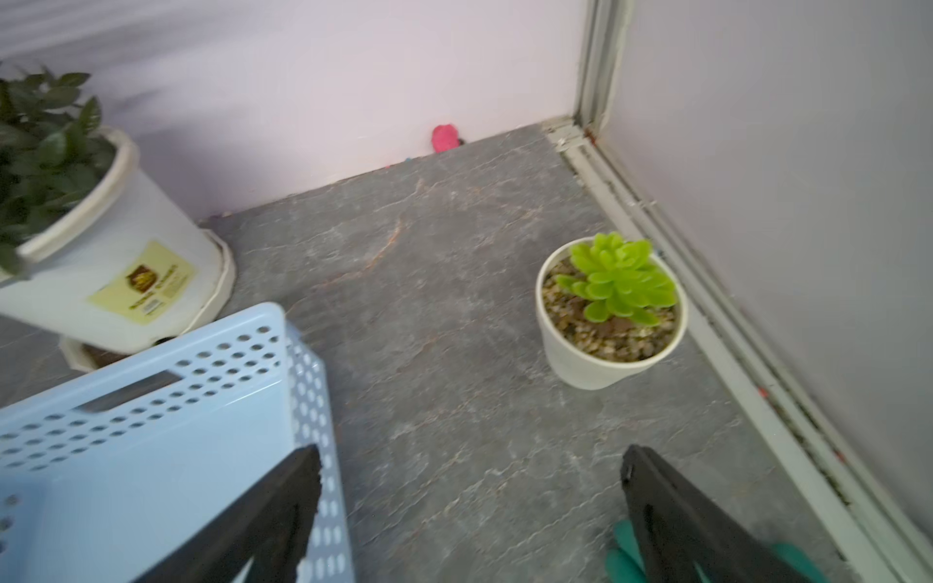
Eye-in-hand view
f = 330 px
In the gripper's camera frame, the direction toward the light-blue basket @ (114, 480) is down.
The small succulent pot @ (591, 371) lies at roughly 0.21 m from the camera.
Along where the gripper points, the separation between its tips and the light-blue basket is 0.11 m.
The lateral correction needed for the small succulent pot @ (591, 371) is to the right.
The off-center distance of the light-blue basket from the gripper centerline is 0.29 m left.
